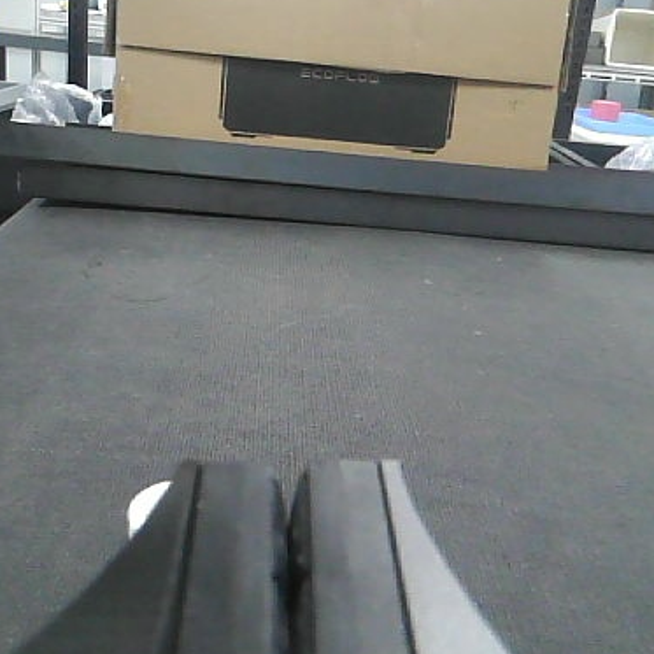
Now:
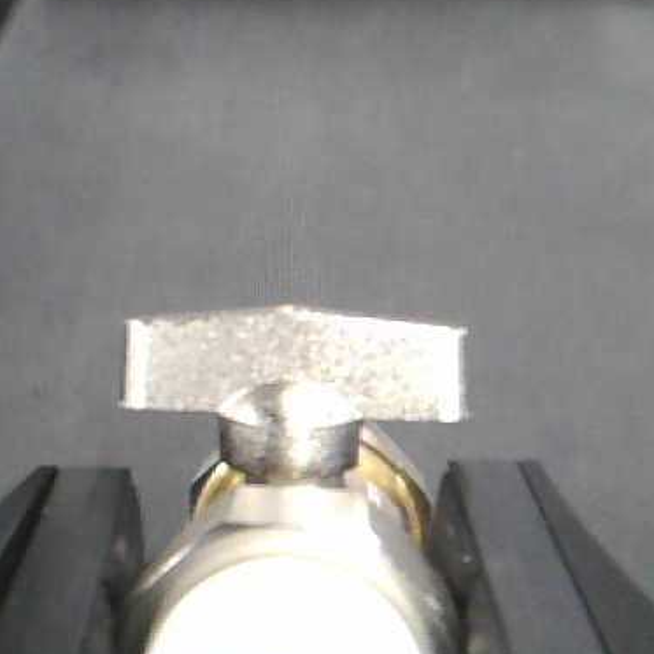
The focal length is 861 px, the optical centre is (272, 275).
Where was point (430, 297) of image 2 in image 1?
[398, 413]
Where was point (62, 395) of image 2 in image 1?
[4, 456]
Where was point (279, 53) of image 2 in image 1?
[252, 255]
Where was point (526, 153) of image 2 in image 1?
[486, 330]
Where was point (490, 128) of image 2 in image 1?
[450, 313]
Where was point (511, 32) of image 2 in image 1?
[465, 260]
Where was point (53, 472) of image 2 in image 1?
on the gripper
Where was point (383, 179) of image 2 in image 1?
[349, 336]
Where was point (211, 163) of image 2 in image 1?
[181, 315]
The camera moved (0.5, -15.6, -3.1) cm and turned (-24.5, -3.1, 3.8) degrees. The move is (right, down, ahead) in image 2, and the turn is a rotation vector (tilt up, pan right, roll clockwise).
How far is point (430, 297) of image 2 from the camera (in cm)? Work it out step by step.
Match in image 1: (398, 413)
Lens distortion: small
Corrected for the turn = (398, 413) rotated by (24.5, 3.1, -3.8) degrees = (447, 27)
Shift in y = 27 - 297 = -270 px
Pixels from centre = 27 - 275 = -248 px
Depth = (focal length × move down - pixels from centre × move ahead) / shift = (861 × (-15.6) - (-248) × (-3.1)) / (-270) = (-13431.6 - 768.8) / (-270) = -14200.4 / (-270) = 52.6 cm
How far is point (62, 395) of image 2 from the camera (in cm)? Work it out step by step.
Match in image 1: (4, 456)
Lens distortion: small
Corrected for the turn = (4, 456) rotated by (24.5, 3.1, -3.8) degrees = (55, 98)
Shift in y = 98 - 395 = -297 px
Pixels from centre = 98 - 275 = -177 px
Depth = (focal length × move down - pixels from centre × move ahead) / shift = (861 × (-15.6) - (-177) × (-3.1)) / (-297) = (-13431.6 - 548.7) / (-297) = -13980.3 / (-297) = 47.1 cm
